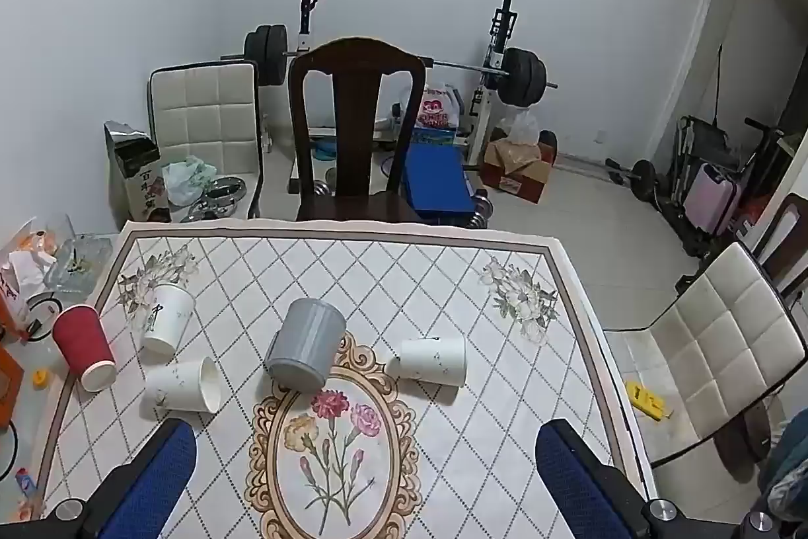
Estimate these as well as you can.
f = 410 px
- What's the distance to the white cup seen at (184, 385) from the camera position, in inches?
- About 18.0 inches.
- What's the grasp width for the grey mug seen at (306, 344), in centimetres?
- About 7.8 centimetres.
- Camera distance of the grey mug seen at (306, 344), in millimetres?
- About 493 millimetres.
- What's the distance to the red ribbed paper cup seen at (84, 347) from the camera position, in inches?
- About 18.4 inches.
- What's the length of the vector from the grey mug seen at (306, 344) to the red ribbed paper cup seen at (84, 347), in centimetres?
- About 32.1 centimetres.
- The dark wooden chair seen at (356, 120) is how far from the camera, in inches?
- About 46.6 inches.
